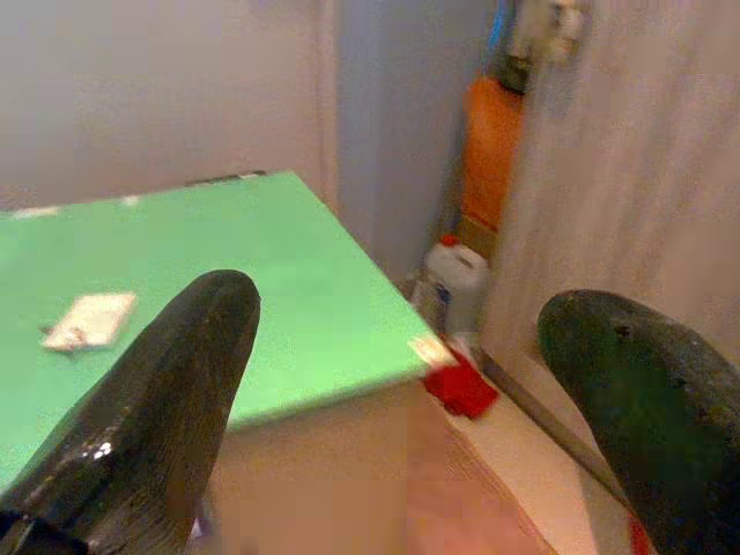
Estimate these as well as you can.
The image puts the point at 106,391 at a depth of 6.1 centimeters.
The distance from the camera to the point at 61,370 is 36.5 centimeters.
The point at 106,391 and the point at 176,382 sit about 0.8 centimeters from each other.
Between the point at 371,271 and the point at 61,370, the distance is 28.7 centimeters.
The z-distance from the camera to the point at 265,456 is 39.8 centimeters.
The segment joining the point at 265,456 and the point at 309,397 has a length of 9.1 centimeters.
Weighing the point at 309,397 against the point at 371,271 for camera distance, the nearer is the point at 309,397.
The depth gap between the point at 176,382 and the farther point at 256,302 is 3.5 centimeters.
